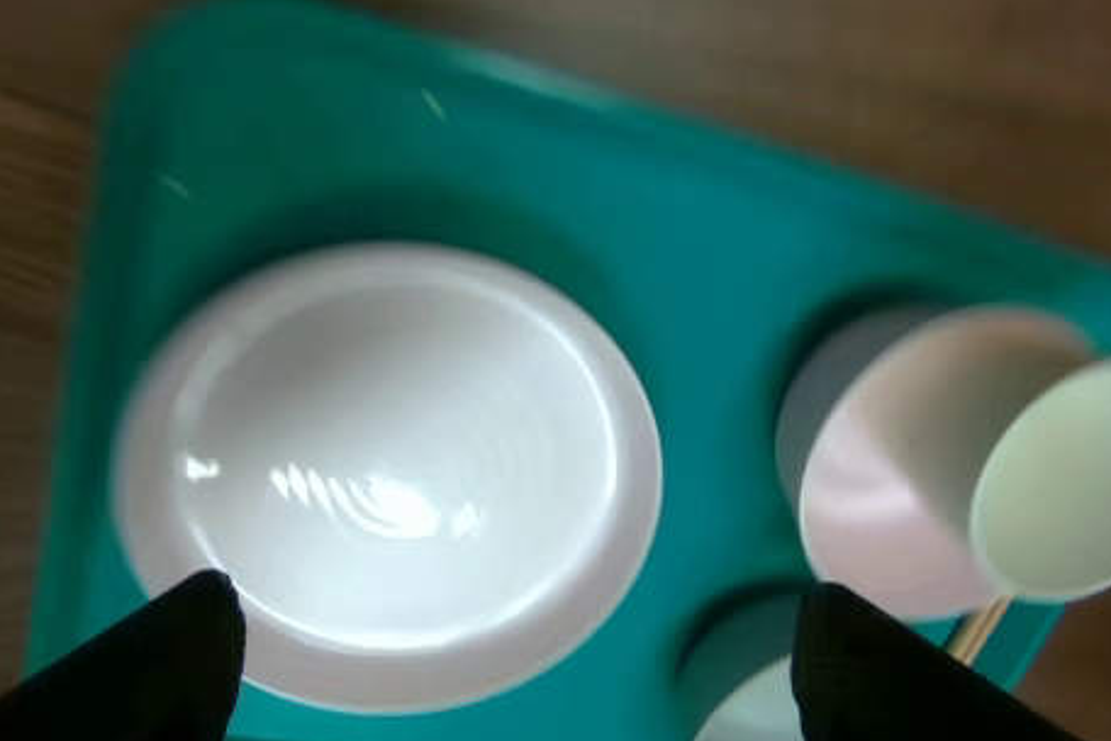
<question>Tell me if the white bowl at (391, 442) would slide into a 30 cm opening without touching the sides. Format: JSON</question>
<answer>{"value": true}</answer>
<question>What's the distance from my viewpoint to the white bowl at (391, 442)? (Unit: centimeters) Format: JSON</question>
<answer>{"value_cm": 28.3}</answer>
